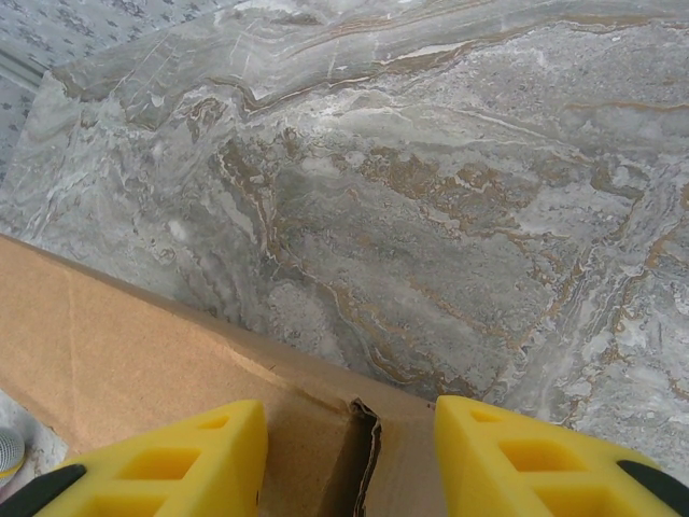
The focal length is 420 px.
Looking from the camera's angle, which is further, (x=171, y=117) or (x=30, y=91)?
(x=30, y=91)

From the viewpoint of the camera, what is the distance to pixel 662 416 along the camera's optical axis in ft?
0.608

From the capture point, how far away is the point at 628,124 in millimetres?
225

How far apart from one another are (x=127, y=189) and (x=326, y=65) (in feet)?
0.843

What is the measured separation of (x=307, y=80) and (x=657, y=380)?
0.320 metres

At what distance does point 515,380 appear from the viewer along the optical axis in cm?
21.8

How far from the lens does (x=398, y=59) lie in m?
0.315

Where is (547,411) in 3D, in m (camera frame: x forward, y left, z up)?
(0.207, -0.100, -0.076)

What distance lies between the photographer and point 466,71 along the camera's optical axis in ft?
0.929

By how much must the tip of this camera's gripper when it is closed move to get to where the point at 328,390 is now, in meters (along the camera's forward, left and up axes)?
(-0.004, 0.005, 0.007)

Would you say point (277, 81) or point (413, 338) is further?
point (277, 81)

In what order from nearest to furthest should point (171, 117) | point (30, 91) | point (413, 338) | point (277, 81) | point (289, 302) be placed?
point (413, 338), point (289, 302), point (277, 81), point (171, 117), point (30, 91)

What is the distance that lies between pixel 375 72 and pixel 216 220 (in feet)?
0.589

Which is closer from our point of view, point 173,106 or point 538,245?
point 538,245

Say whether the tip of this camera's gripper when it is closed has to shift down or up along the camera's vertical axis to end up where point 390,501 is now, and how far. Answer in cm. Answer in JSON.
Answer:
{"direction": "down", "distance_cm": 1.9}

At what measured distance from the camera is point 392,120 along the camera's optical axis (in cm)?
30.3

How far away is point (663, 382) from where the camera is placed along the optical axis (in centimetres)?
18.8

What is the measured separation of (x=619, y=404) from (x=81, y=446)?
21.7cm

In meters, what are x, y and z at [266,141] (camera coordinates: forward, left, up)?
(0.362, 0.069, 0.101)

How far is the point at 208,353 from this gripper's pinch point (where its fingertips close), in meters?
0.042

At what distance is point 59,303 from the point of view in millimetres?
151

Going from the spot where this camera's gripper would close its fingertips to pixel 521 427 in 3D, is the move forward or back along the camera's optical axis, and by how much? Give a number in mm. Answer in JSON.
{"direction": "back", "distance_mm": 19}

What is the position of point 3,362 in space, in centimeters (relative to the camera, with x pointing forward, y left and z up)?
(15.5, 12.7, -3.8)

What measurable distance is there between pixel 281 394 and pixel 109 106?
1.842 ft

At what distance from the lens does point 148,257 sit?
401mm

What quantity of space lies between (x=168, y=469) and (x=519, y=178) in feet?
0.768

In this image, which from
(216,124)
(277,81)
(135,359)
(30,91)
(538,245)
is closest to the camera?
(135,359)
